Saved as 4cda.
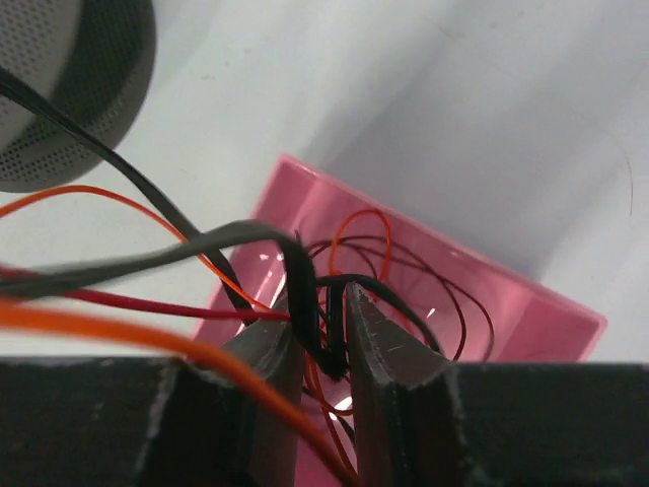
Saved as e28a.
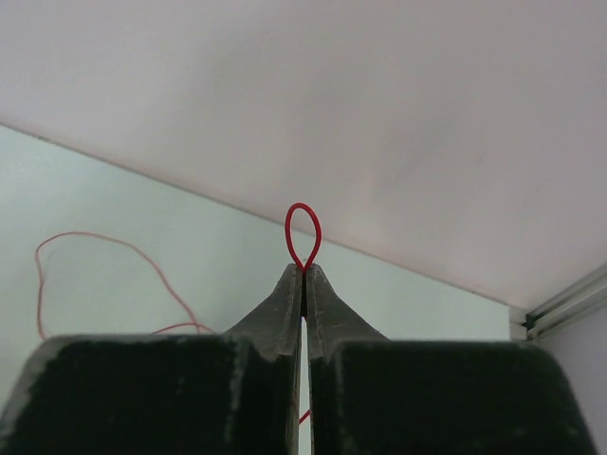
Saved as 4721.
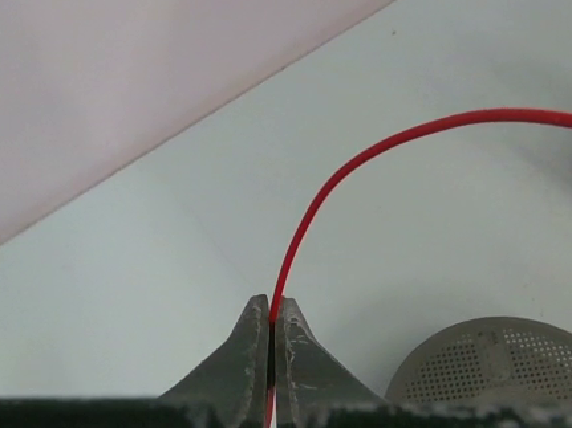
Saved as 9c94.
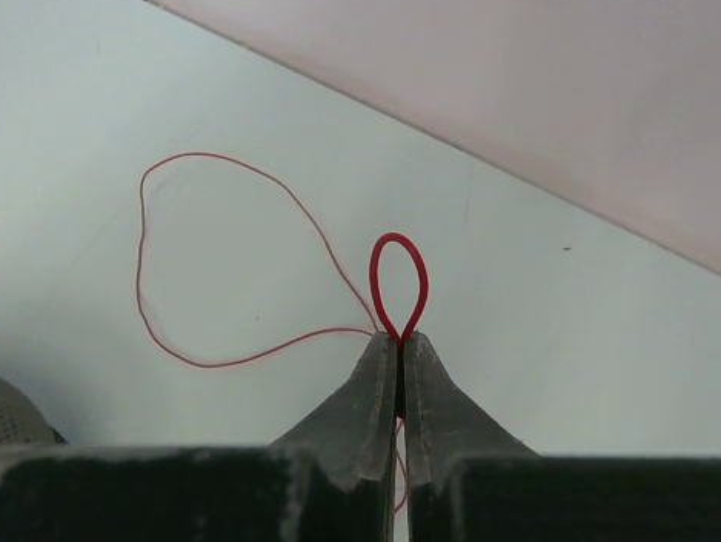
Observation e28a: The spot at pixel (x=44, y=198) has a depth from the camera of 0.57 m.
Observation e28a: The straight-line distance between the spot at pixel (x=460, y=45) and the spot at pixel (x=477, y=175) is 0.16 m.
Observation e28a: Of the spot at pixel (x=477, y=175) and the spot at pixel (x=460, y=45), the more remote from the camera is the spot at pixel (x=477, y=175).
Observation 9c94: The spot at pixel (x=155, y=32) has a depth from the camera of 0.63 m.
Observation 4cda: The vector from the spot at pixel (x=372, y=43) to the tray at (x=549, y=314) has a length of 0.18 m.
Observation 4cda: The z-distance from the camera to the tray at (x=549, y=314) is 0.19 m.
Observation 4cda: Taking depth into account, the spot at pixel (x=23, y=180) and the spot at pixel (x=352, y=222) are 0.23 m apart.
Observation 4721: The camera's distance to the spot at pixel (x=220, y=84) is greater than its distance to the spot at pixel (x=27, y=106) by 0.13 m.
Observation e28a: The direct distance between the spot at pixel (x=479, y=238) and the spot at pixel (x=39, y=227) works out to 0.63 m.
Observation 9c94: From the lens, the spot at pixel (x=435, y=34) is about 0.49 m away.
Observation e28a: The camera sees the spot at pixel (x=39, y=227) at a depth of 0.54 m.
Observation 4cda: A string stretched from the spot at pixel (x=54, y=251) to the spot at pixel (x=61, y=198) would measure 0.04 m.
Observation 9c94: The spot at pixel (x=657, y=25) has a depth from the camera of 0.38 m.
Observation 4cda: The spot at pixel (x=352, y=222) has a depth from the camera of 0.24 m.
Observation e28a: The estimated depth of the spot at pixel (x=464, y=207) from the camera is 0.48 m.
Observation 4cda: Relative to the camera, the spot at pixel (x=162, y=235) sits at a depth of 0.26 m.
